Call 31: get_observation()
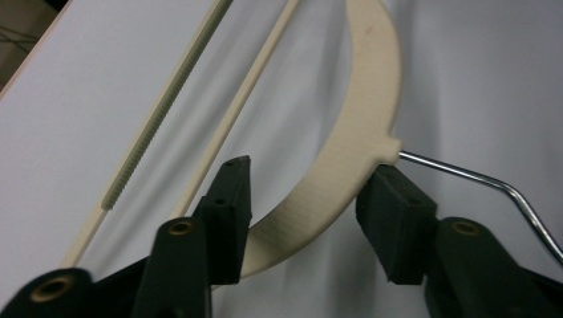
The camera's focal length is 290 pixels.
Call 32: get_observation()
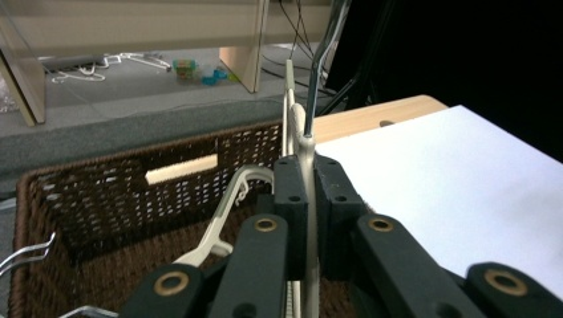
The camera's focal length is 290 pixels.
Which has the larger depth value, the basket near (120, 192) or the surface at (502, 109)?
Of the basket near (120, 192) and the surface at (502, 109), the camera is farther from the surface at (502, 109).
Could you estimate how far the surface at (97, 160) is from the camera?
The depth of the surface at (97, 160) is 257 millimeters.
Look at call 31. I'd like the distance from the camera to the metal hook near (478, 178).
Relative to the camera, the metal hook near (478, 178) sits at a depth of 109 millimeters.
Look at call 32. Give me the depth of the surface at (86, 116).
In camera coordinates, the surface at (86, 116) has a depth of 1482 millimeters.
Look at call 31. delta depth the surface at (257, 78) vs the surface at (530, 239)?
The range offset of the surface at (257, 78) beyond the surface at (530, 239) is 83 millimeters.
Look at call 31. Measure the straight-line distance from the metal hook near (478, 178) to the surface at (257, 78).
Taking depth into account, the metal hook near (478, 178) and the surface at (257, 78) are 127 millimeters apart.
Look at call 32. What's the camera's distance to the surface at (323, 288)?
The camera is separated from the surface at (323, 288) by 319 millimeters.
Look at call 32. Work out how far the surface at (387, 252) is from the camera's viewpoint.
Along the camera's viewing axis, the surface at (387, 252) is 61 millimeters out.
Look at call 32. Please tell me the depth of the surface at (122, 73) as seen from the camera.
The camera sees the surface at (122, 73) at a depth of 1843 millimeters.
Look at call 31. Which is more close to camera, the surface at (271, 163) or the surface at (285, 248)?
Of the surface at (271, 163) and the surface at (285, 248), the camera is closer to the surface at (285, 248).
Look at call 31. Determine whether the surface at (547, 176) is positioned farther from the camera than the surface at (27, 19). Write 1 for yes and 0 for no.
0
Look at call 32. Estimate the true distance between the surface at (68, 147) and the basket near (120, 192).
Taking depth into account, the surface at (68, 147) and the basket near (120, 192) are 1289 millimeters apart.
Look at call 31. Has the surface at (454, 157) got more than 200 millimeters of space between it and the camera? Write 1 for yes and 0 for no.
0
